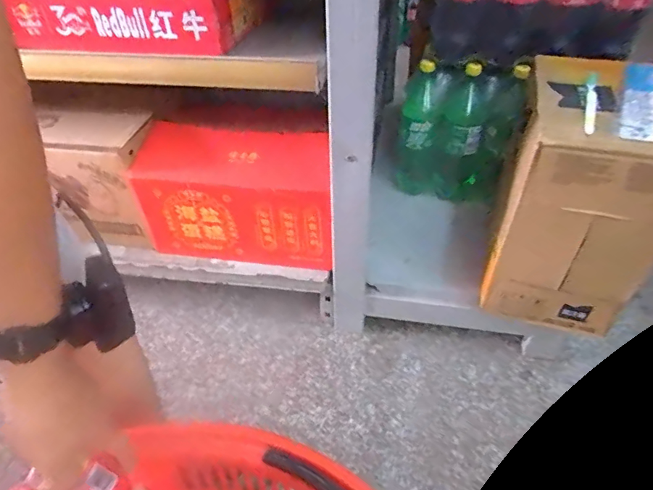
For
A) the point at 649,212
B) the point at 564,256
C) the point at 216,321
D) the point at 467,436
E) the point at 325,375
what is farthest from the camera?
the point at 216,321

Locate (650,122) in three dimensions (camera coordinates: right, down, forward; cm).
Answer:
(41.7, -15.7, 58.5)

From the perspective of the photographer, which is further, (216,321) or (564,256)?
(216,321)

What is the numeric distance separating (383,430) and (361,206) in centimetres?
39.3

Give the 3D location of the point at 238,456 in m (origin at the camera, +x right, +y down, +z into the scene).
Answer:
(-0.089, 0.214, 0.460)

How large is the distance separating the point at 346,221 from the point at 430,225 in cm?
32.4

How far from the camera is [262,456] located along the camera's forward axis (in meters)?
0.448

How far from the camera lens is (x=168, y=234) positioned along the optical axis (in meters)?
0.882

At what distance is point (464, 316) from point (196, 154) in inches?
22.65

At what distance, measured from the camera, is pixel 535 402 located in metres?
0.833

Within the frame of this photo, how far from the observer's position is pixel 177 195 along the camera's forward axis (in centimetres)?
81.6

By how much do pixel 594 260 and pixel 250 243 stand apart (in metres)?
0.574

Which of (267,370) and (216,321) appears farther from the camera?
(216,321)

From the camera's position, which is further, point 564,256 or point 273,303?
point 273,303

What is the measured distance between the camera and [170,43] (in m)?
0.689

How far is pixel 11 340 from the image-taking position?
28.6 centimetres

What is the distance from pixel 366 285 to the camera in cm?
87.2

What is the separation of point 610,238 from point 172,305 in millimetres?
833

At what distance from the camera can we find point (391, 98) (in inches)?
56.48

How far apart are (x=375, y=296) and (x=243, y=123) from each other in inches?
16.17

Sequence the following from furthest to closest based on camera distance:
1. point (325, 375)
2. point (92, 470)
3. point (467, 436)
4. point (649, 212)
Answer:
point (325, 375) → point (467, 436) → point (649, 212) → point (92, 470)

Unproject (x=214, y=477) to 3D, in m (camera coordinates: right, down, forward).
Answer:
(-0.120, 0.249, 0.485)

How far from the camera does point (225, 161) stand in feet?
2.674
